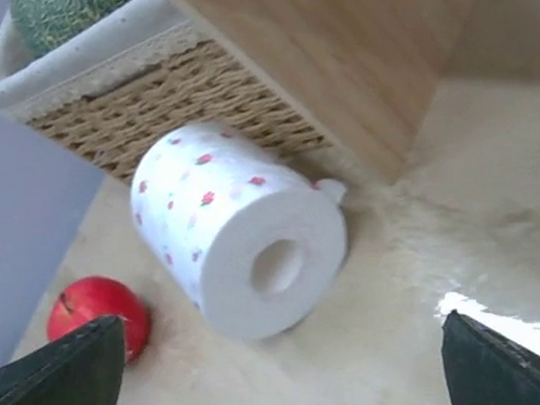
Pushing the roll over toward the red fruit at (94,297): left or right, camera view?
left
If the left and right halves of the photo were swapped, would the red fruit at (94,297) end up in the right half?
yes
